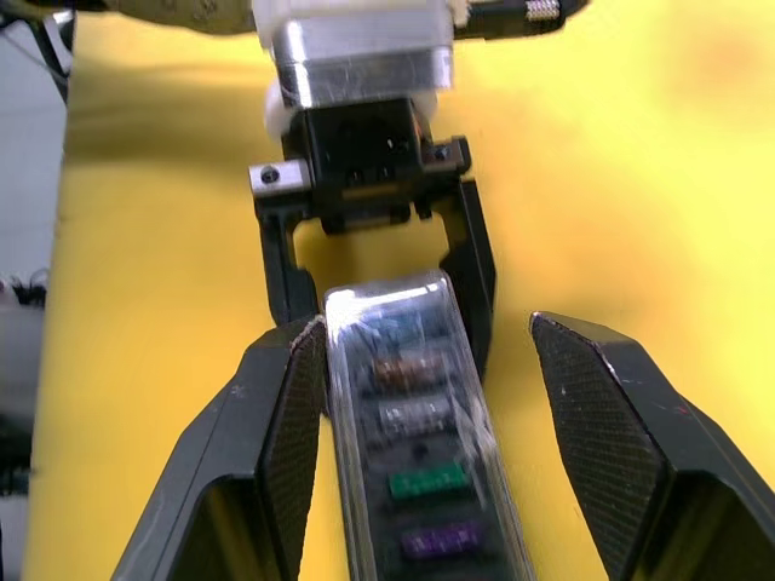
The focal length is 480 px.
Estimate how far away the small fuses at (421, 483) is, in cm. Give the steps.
Real span ≈ 1.9 cm
Opposite edges: (390, 490), (466, 474)
Span in pixels = √((466 - 390)² + (490 - 474)²) = 78 px
Depth = focal length × real span / span in pixels = 480 × 1.9 / 78 = 11.7 cm
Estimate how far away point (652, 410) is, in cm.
6.4
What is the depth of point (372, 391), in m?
0.130
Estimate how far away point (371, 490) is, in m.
0.118
